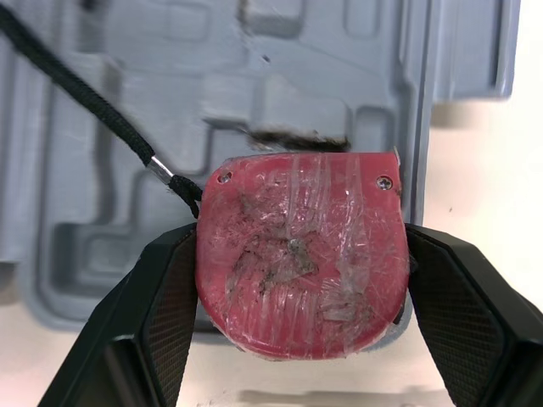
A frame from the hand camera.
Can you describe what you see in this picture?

A worn red object with a black cord, patched with clear tape, is held between two black gripper fingers above a grey moulded plastic tray or case on a pale surface.

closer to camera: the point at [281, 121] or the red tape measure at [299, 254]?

red tape measure at [299, 254]

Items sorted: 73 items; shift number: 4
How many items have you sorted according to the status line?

I have sorted 73 items.

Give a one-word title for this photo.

Grasp

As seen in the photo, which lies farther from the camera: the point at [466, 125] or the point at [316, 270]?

point at [466, 125]

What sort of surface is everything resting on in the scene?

It is a plain, pale off-white surface.

